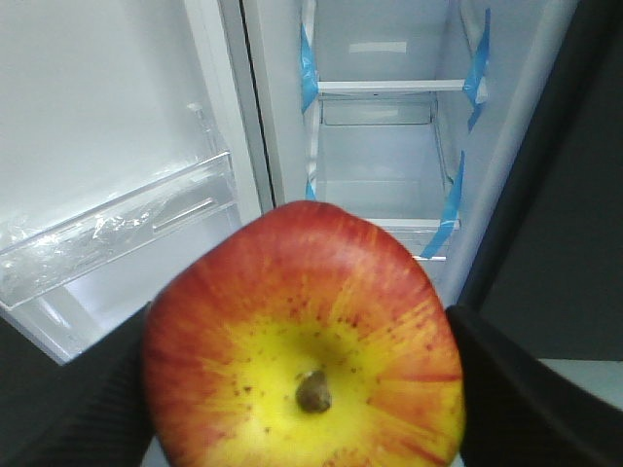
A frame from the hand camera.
please estimate depth for the spot at pixel (107, 244)
A. 0.507 m B. 0.342 m
A

please estimate depth for the spot at pixel (388, 378)
A. 0.141 m B. 0.089 m C. 0.056 m D. 0.224 m
B

please estimate depth for the spot at pixel (340, 346)
A. 0.059 m B. 0.091 m
B

please estimate depth for the spot at pixel (603, 430)
A. 0.136 m B. 0.068 m C. 0.034 m D. 0.017 m
B

please estimate depth for the spot at pixel (529, 433)
A. 0.311 m B. 0.156 m C. 0.079 m
C

please estimate depth for the spot at pixel (587, 45)
A. 0.242 m B. 0.523 m C. 0.112 m
B

